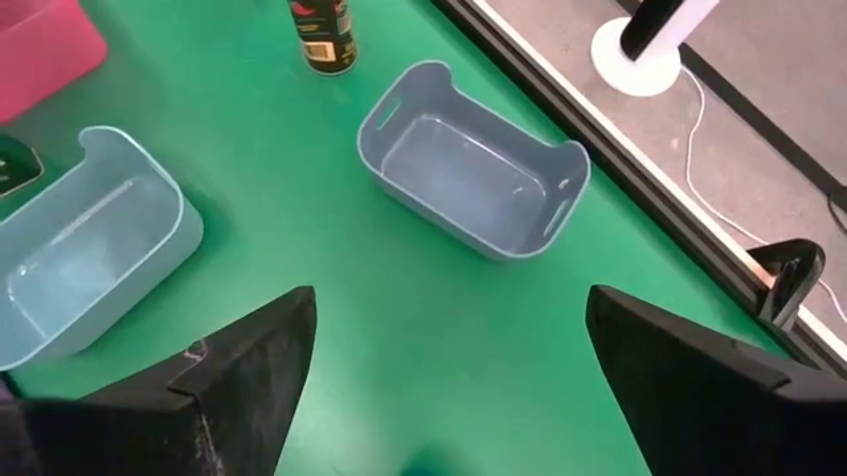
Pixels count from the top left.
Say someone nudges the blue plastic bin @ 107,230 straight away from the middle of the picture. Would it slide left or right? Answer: left
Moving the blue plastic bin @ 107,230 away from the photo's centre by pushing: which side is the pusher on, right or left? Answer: right
